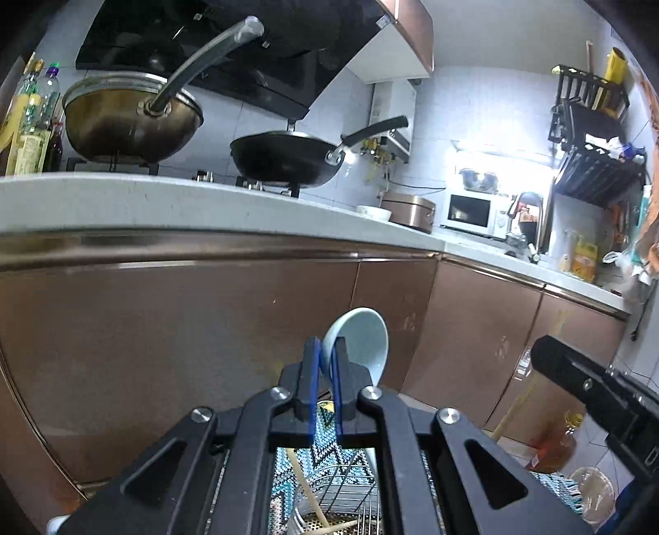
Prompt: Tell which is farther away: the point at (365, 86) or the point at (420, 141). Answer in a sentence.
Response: Looking at the point at (365, 86) and the point at (420, 141), the one further back is the point at (420, 141).

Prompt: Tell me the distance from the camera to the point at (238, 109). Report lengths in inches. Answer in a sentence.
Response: Along the camera's viewing axis, the point at (238, 109) is 28.1 inches out.

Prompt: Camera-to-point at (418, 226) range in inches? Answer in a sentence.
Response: In this image, the depth of the point at (418, 226) is roughly 50.8 inches.

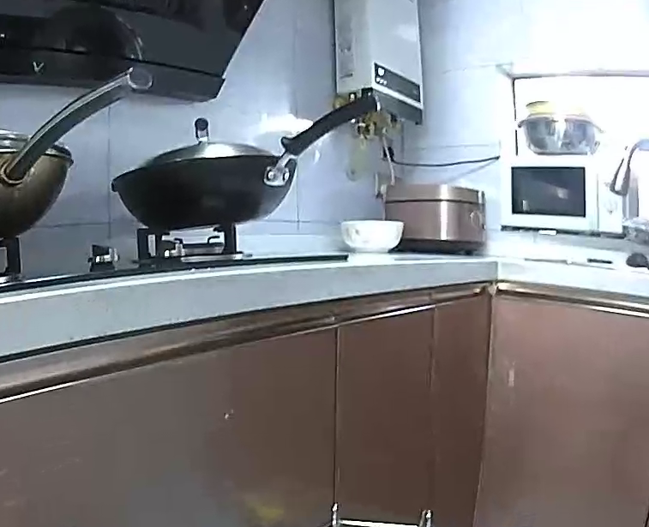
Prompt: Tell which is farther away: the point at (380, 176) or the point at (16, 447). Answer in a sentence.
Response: Looking at the point at (380, 176) and the point at (16, 447), the one further back is the point at (380, 176).

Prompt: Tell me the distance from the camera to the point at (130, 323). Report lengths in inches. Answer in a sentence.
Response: Along the camera's viewing axis, the point at (130, 323) is 17.6 inches out.

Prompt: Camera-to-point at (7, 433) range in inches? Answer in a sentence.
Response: In this image, the depth of the point at (7, 433) is roughly 13.9 inches.

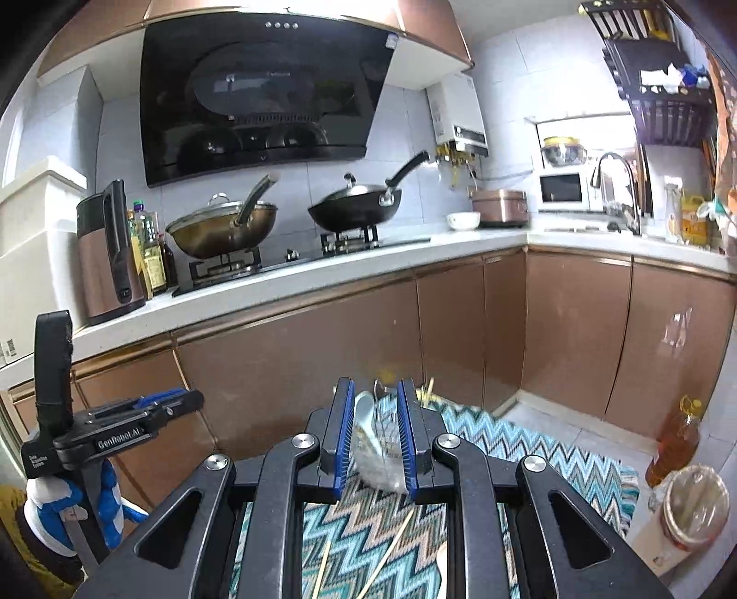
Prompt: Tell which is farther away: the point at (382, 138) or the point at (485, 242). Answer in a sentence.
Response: Looking at the point at (382, 138) and the point at (485, 242), the one further back is the point at (382, 138).

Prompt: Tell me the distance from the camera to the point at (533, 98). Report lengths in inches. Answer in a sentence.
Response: Along the camera's viewing axis, the point at (533, 98) is 43.5 inches out.

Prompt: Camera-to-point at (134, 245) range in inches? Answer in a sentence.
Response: In this image, the depth of the point at (134, 245) is roughly 19.2 inches.

